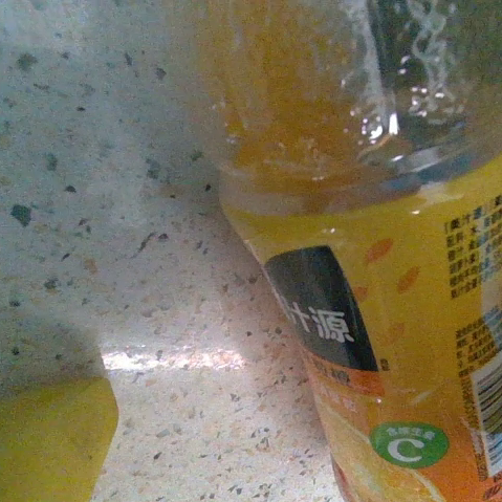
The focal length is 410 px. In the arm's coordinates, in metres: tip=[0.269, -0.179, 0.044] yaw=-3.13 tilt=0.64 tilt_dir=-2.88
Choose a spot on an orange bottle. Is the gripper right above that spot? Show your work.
Orange bottle: pixel (393, 315)
Going straight down, the gripper lands at: (314, 400)
Error right in the image ~ 0.003 m
Error up in the image ~ 0.029 m
Image right, in the arm's axes = (cos(yaw), sin(yaw)) = (cos(-3.13), sin(-3.13)) = (-1.000, -0.012)
Image up, in the arm's axes = (-sin(yaw), cos(yaw)) = (0.012, -1.000)
Move = error right * image right + error up * image up = 0.003 * (-1.000, -0.012) + 0.029 * (0.012, -1.000) = (-0.003, -0.029) m
Target = tip + move = (0.269, -0.179) + (-0.003, -0.029) = (0.266, -0.208) m
Distance to move = sqrt((-0.003)**2 + (-0.029)**2) = 0.029 m
Lined up (within 0.02 m)? 0.029 >= 0.02, so no
